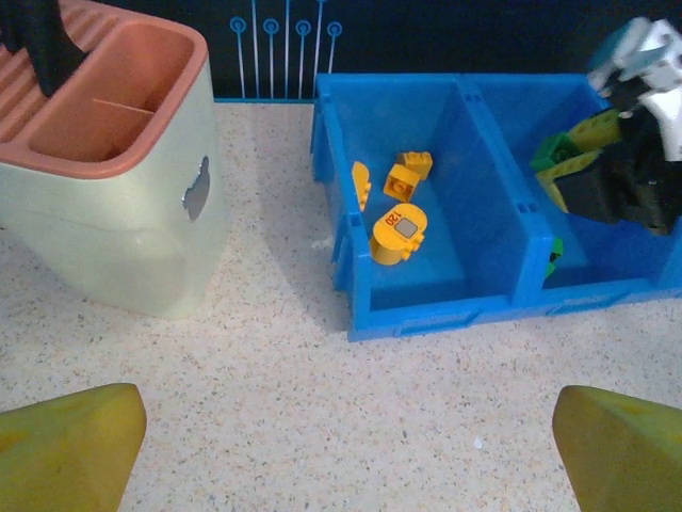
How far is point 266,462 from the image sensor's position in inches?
12.67

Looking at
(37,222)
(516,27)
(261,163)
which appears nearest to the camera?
(37,222)

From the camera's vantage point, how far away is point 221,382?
348 mm

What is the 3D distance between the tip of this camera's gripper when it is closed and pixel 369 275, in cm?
22.3

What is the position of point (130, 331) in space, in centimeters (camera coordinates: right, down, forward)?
(-18.4, 6.6, 36.0)

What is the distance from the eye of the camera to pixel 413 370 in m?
0.38

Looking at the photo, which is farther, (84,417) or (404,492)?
(404,492)

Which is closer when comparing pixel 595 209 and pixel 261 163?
pixel 595 209

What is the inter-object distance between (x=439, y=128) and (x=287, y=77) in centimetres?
21.3

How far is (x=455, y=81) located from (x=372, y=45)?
0.483ft

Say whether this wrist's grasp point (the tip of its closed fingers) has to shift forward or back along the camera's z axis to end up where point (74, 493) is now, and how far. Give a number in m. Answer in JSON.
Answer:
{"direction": "back", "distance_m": 0.021}

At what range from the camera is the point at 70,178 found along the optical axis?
19.8 cm

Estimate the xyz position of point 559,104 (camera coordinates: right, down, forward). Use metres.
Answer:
(0.246, -0.170, 0.462)

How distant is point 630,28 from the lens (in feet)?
0.81

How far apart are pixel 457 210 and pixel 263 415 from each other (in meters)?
0.27

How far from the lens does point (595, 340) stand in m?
0.41

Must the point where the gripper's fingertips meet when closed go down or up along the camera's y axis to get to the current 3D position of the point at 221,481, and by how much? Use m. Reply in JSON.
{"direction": "down", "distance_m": 0.137}

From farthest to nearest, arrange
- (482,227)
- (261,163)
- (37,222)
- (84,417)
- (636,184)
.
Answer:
(261,163) → (482,227) → (636,184) → (37,222) → (84,417)

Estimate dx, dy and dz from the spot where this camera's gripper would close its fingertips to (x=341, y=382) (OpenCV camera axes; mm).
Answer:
(-1, 76, 268)

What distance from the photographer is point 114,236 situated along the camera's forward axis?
0.804 ft

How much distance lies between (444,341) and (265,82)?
38.7 cm

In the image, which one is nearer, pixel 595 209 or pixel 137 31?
pixel 137 31

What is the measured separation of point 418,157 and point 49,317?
39.5 cm

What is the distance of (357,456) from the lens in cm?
33.3

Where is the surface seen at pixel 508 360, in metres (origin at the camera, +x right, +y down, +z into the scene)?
(0.159, 0.099, 0.391)

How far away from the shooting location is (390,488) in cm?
32.4

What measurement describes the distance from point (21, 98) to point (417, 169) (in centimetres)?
35.7
